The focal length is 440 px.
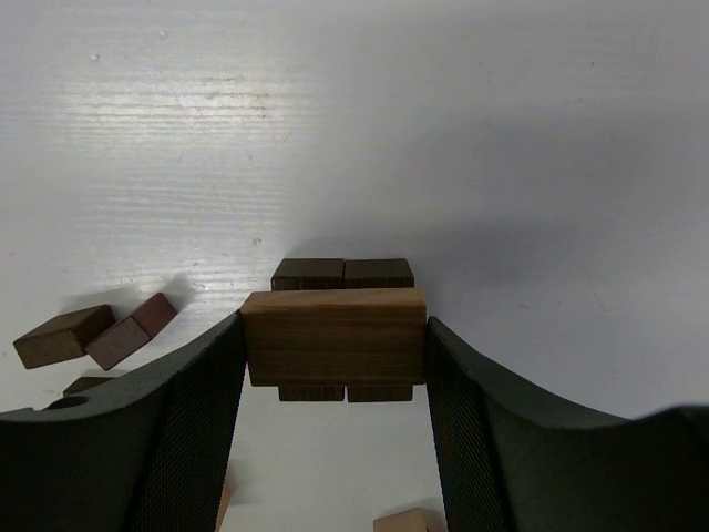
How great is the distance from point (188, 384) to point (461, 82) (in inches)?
6.26

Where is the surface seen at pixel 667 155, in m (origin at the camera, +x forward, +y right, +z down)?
(0.189, 0.139, -0.050)

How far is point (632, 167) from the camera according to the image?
19.1 cm

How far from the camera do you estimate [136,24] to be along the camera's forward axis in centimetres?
17.9

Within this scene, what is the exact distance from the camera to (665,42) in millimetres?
177

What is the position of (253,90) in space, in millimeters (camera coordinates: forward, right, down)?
(185, -43, -77)

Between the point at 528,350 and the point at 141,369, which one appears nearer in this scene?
the point at 141,369

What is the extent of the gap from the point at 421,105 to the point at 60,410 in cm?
16.8

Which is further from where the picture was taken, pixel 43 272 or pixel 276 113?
pixel 43 272

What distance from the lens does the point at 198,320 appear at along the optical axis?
8.51 inches

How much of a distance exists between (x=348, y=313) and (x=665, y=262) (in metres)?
0.16

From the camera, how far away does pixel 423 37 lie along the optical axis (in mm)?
178

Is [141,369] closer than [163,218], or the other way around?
[141,369]

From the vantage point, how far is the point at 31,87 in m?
0.19

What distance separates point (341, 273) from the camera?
0.18 metres

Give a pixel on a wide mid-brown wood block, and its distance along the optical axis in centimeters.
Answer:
(332, 338), 14.2 centimeters

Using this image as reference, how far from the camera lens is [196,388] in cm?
9.9

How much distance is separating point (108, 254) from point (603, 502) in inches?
8.61
